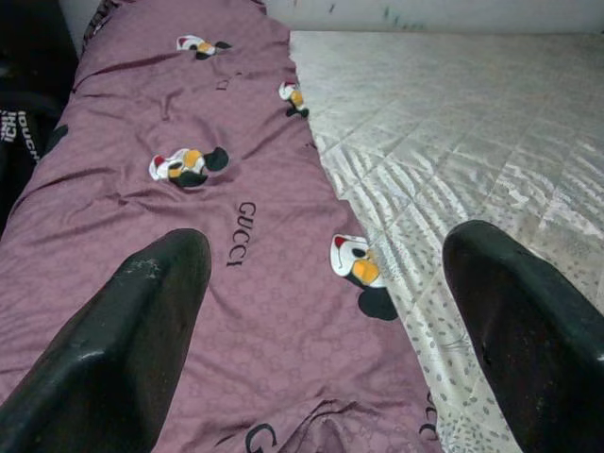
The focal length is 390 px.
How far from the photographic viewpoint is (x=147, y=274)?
0.072 metres

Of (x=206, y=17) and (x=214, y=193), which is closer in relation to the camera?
(x=214, y=193)

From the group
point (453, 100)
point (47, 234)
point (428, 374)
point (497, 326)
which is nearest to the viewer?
point (497, 326)

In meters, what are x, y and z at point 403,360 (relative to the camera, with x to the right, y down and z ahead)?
(0.104, 0.143, 0.412)

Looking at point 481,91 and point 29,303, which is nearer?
point 29,303

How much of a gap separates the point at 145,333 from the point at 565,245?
0.665m

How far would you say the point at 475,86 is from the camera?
100.4cm

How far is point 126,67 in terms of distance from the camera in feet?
2.804

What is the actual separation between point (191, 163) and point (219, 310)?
10.99 inches

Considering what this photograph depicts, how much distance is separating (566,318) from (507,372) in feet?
0.063

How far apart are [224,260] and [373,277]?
19.0cm

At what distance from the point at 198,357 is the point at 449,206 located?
450 millimetres

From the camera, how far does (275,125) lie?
2.393ft

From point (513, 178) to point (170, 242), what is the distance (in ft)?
2.442

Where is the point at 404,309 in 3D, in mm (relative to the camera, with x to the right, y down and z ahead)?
(122, 101, 480)

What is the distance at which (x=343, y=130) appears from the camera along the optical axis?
2.575ft

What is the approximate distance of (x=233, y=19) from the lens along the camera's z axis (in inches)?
40.25

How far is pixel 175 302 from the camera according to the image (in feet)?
0.258

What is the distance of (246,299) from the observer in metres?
0.450

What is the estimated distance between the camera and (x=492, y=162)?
0.735 metres

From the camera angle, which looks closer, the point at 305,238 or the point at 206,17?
the point at 305,238

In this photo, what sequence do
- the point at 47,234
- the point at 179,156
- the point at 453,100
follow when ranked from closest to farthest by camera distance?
the point at 47,234 < the point at 179,156 < the point at 453,100

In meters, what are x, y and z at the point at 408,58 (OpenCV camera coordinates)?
(0.299, -0.493, 1.123)
